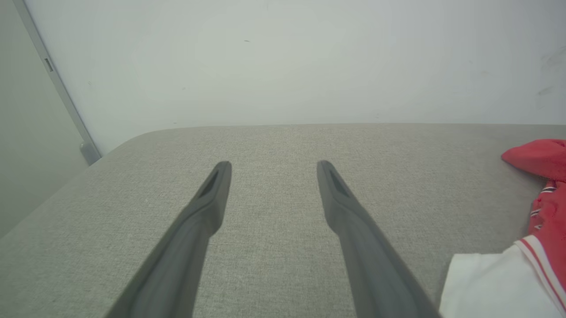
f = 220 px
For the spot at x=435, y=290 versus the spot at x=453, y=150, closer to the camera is the spot at x=435, y=290.
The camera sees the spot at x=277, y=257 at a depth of 8.1 inches.
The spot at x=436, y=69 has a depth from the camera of 22.4 inches.
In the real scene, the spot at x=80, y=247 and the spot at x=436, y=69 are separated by 31.7 inches, point to point.
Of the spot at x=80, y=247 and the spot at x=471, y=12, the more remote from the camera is the spot at x=471, y=12.
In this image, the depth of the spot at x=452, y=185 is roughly 10.5 inches.
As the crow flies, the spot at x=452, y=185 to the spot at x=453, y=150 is 4.1 inches.
